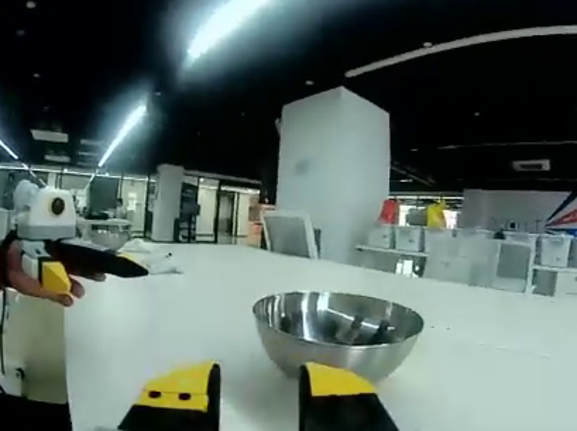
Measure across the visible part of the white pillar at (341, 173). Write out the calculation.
Real size ≈ 147.9 cm
Edge pixels: (278, 171), (388, 176)
Apparent size = √((388 − 278)² + (176 − 171)²) = 110 px
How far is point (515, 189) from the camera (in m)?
5.297
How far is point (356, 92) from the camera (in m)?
3.584
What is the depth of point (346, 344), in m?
0.349
